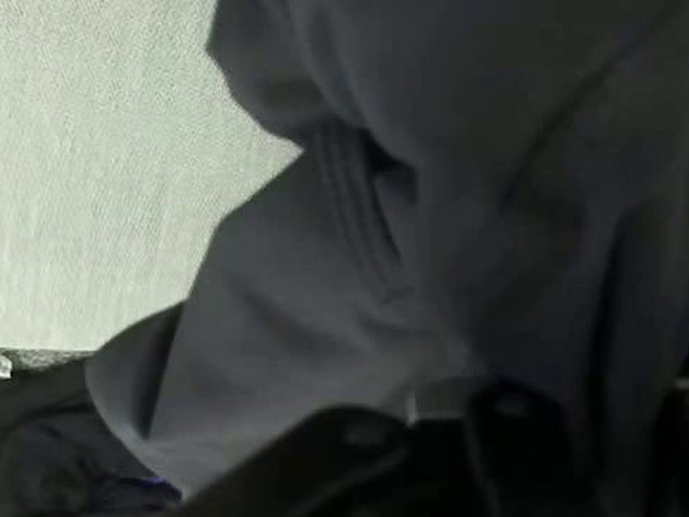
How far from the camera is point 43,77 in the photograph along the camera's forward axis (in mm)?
792

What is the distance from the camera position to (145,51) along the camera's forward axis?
0.798 m

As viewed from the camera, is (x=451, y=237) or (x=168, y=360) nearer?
(x=451, y=237)

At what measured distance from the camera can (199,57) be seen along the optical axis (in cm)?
80.7

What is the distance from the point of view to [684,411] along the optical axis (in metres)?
0.131

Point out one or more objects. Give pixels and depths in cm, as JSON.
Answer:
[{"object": "clothing", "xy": [470, 31], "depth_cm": 13.0}]

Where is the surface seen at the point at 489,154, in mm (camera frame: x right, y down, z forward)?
(18, -13, 132)

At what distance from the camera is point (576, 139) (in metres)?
0.131

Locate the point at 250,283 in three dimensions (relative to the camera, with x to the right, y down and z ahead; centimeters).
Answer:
(-1.5, 0.4, 16.5)

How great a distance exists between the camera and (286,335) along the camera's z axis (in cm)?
16.3

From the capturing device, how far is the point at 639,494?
0.137 meters

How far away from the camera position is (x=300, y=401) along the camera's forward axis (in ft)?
0.537

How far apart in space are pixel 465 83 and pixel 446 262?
24 mm

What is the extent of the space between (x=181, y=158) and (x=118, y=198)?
0.063m

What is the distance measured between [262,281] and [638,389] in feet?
0.196

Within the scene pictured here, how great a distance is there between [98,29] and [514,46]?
2.287 feet

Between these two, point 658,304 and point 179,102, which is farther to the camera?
point 179,102
